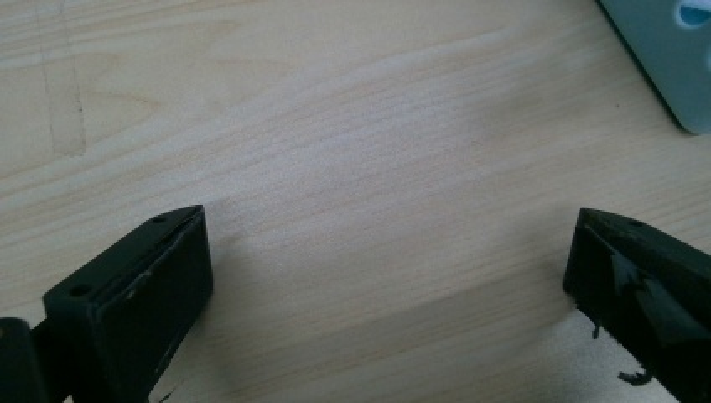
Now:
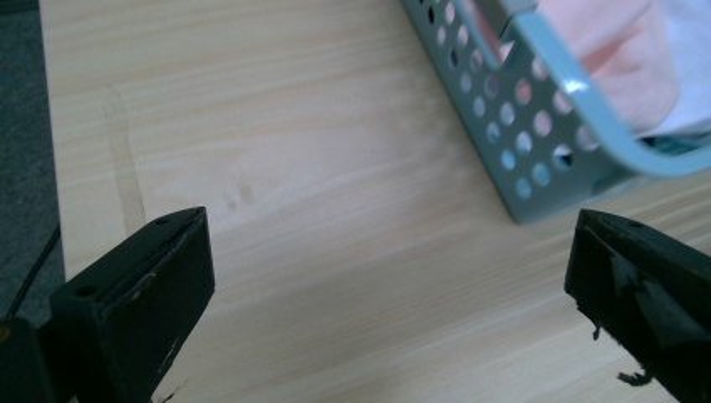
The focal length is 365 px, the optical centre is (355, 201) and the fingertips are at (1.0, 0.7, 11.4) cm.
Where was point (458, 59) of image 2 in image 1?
out of view
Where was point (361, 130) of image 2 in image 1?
out of view
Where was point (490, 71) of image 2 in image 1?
out of view
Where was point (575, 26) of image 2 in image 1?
out of view
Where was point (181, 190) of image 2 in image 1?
[138, 81]
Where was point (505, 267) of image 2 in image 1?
[669, 206]
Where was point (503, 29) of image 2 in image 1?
out of view
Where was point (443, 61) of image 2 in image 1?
out of view
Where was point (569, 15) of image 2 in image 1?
out of view
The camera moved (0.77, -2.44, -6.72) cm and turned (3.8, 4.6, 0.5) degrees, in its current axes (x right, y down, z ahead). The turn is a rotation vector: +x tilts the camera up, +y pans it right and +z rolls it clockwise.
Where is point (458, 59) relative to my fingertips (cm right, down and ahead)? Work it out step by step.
Same point in image 1: out of view, so can't triangulate
Depth ≈ 18.1 cm
Right of the camera = (x − centre x) × depth / focal length = (458 − 355) × 18.1 / 365 = 5.1 cm
Down from the camera = (y − centre y) × depth / focal length = (59 − 201) × 18.1 / 365 = -7.0 cm
From the fingertips = (right, down, depth) − fingertips = (5.1, -7.0, 18.1) − (1.0, 0.7, 11.4) = (4.1, -7.7, 6.7) cm
Would the fingertips close on that exact spot? no
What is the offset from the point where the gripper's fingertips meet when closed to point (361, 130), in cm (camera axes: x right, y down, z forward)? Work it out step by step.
Same point in image 1: out of view, so can't triangulate
Depth ≈ 19.6 cm
Right of the camera = (x − centre x) × depth / focal length = (361 − 355) × 19.6 / 365 = 0.3 cm
Down from the camera = (y − centre y) × depth / focal length = (130 − 201) × 19.6 / 365 = -3.8 cm
From the fingertips = (right, down, depth) − fingertips = (0.3, -3.8, 19.6) − (1.0, 0.7, 11.4) = (-0.7, -4.5, 8.2) cm
Would the fingertips close on that exact spot? no
